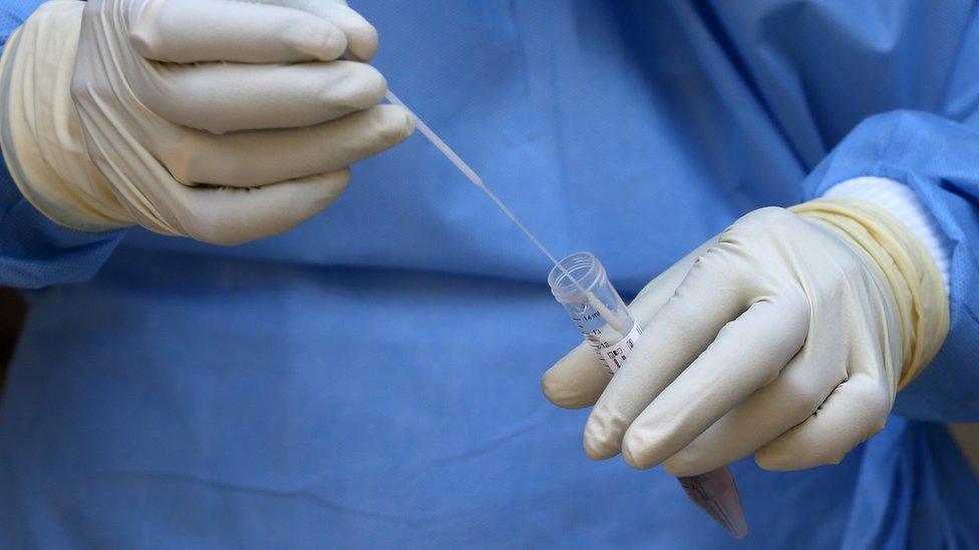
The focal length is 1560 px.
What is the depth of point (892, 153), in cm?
60.9
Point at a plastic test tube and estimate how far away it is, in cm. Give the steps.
Position in the image: (614, 353)
Opposite edges: (564, 258), (742, 537)
Size in pixels = √((742 − 564)² + (537 − 258)²) = 331 px
True size ≈ 11.6 cm
Distance from the camera = focal length × true size ÷ size in pixels = 1560 × 11.6 ÷ 331 = 54.7 cm
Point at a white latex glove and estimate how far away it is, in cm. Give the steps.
Position in the image: (765, 346)
Opposite edges: (585, 427), (934, 267)
Size in pixels = √((934 − 585)² + (427 − 267)²) = 384 px
True size ≈ 13.1 cm
Distance from the camera = focal length × true size ÷ size in pixels = 1560 × 13.1 ÷ 384 = 53.2 cm
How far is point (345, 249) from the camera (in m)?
0.634
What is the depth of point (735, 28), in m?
0.627
